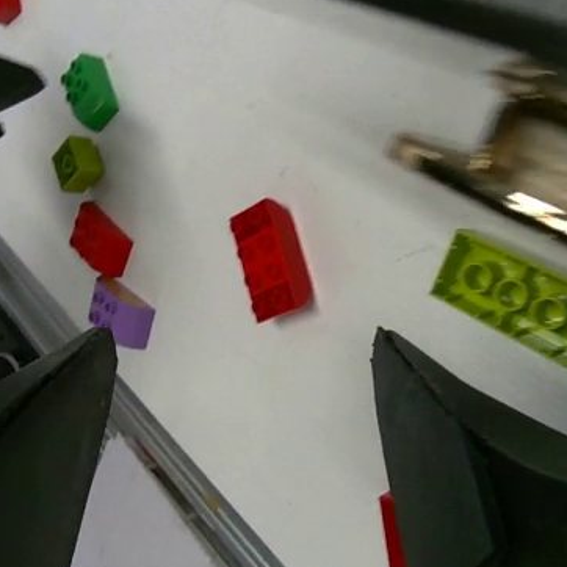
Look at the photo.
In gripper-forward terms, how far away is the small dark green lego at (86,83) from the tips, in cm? 31.0 centimetres
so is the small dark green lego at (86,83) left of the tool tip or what yes
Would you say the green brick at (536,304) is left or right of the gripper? right
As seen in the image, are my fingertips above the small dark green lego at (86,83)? no
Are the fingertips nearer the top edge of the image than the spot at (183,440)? yes
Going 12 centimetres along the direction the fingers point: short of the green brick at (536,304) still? no
